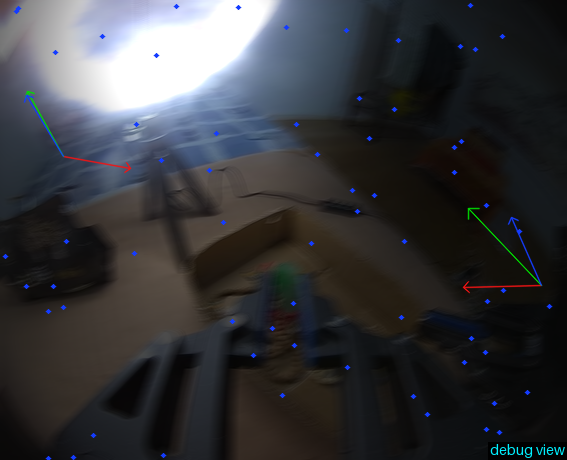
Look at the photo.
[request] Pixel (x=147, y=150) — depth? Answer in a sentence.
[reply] That's 0.20 metres.
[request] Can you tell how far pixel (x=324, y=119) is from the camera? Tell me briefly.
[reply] About 1.81 metres from the camera.
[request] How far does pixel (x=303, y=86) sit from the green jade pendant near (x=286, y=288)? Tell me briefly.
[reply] Approximately 1.81 metres.
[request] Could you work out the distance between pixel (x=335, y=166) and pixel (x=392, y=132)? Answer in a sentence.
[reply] I'd say 1.19 metres.
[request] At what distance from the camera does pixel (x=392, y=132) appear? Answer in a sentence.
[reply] I'd estimate 1.88 metres.
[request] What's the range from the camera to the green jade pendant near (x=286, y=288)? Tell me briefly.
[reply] Roughly 0.12 metres from the viewpoint.
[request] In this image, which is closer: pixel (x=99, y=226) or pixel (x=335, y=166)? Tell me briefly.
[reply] Should be pixel (x=99, y=226).
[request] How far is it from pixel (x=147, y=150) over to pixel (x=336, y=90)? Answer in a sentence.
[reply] They're about 1.94 metres apart.
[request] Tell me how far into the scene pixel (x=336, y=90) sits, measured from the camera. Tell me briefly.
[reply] 1.66 metres or so.
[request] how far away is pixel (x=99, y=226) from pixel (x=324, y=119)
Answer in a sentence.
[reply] That's roughly 1.93 metres.
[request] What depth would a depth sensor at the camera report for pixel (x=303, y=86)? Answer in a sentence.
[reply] It's roughly 1.51 metres from the lens.
